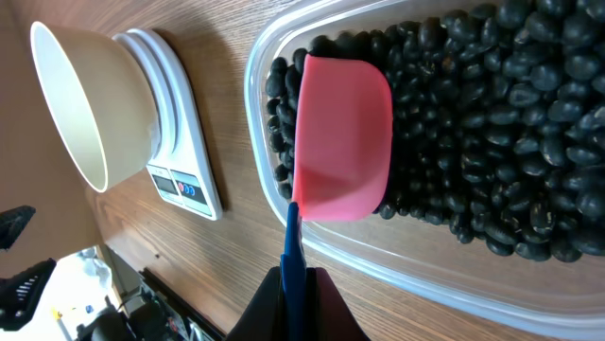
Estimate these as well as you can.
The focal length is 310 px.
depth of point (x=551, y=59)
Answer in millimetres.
98 mm
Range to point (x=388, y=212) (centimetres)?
15.9 cm
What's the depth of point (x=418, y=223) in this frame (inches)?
7.8 in
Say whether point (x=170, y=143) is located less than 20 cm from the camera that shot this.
no
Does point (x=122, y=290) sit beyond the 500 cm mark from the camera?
no
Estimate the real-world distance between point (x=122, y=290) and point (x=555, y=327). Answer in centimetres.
246.5 cm
